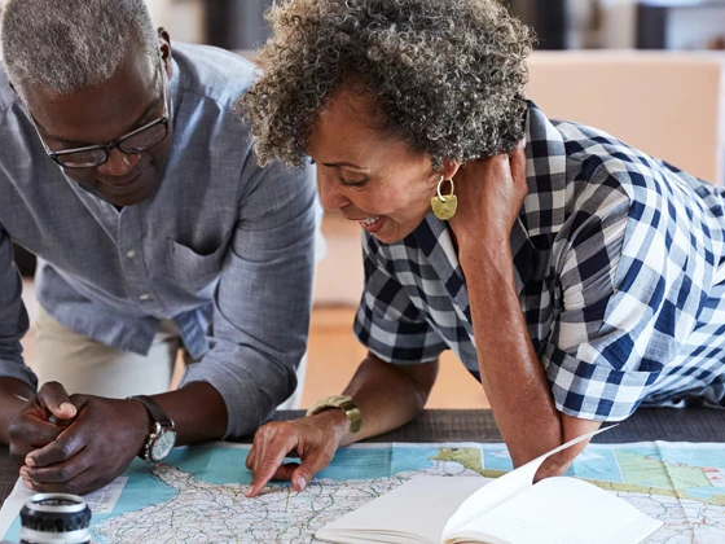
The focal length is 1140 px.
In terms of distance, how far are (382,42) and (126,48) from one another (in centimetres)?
38

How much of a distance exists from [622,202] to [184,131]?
658 mm

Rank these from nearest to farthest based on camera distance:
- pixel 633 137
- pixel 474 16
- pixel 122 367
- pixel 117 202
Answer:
pixel 474 16 < pixel 117 202 < pixel 122 367 < pixel 633 137

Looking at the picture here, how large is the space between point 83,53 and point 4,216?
0.40m

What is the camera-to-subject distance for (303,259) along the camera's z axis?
1.69 m

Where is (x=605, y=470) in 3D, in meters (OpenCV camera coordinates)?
(0.30, 0.24, 1.40)

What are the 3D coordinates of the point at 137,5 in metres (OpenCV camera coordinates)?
(-0.29, -0.34, 1.48)

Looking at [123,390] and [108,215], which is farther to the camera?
[123,390]

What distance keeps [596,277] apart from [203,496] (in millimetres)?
525

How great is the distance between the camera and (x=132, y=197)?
1.58 metres

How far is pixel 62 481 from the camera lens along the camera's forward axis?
134cm

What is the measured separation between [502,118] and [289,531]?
527 mm

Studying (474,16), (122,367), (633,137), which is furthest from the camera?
(633,137)

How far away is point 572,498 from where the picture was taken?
125 centimetres

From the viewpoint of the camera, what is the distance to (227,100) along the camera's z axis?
1663 millimetres

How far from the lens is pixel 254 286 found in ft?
5.46

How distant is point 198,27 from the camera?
24.8 feet

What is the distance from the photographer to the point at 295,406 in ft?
8.09

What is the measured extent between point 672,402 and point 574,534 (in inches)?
20.1

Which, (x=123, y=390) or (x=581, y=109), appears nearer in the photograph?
(x=123, y=390)

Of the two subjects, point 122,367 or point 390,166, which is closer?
point 390,166

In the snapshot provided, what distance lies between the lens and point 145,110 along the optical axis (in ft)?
4.78

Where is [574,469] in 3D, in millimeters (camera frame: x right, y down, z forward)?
(260, 242, 1406)
